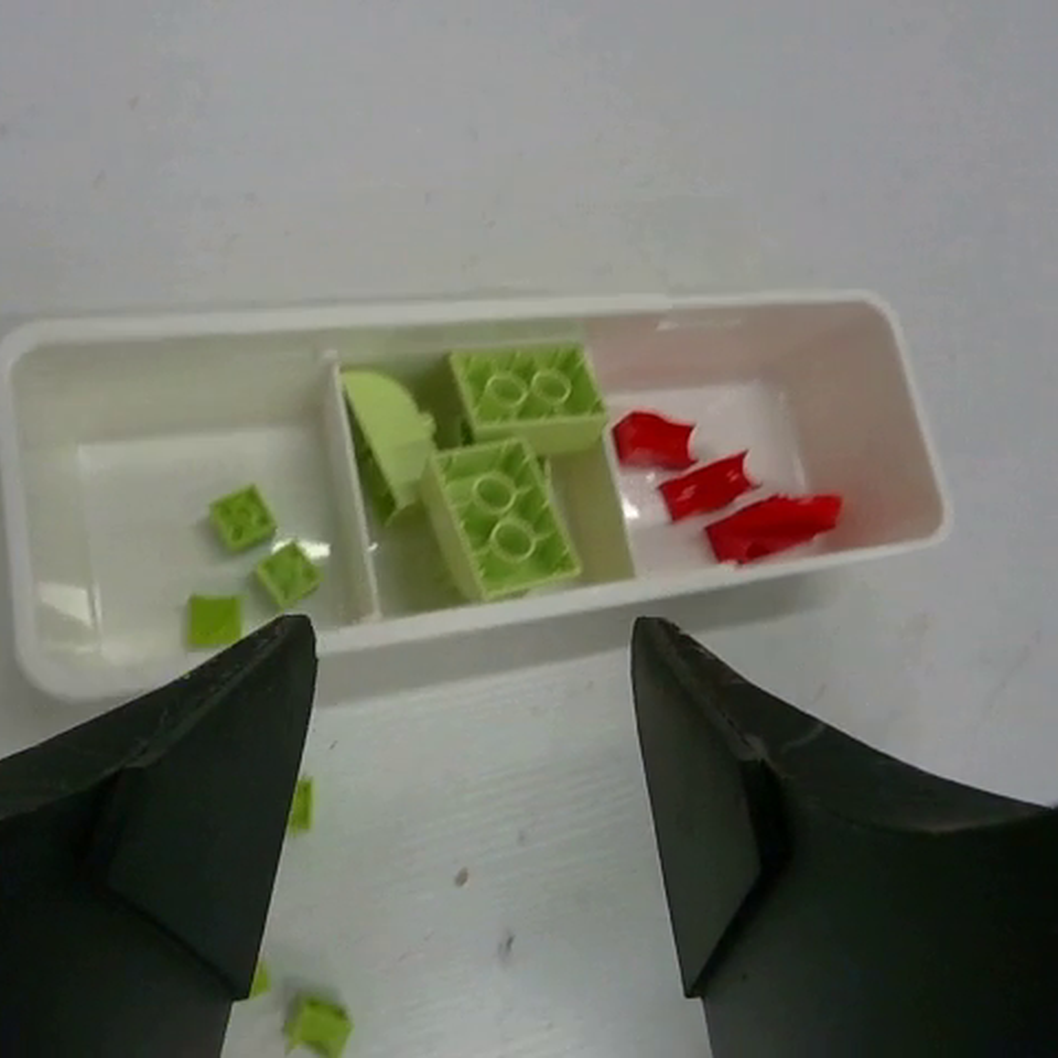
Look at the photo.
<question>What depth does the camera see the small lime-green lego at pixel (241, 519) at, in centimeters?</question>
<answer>27.2 centimeters</answer>
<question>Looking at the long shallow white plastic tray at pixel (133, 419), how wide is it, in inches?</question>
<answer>3.9 inches</answer>
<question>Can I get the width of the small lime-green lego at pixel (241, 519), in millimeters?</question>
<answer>18 millimeters</answer>
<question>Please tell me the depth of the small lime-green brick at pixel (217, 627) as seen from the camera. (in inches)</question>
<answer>10.4 inches</answer>
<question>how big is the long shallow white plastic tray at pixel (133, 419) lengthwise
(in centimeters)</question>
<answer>29.2 centimeters</answer>
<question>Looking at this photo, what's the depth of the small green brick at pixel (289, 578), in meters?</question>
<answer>0.273 meters</answer>
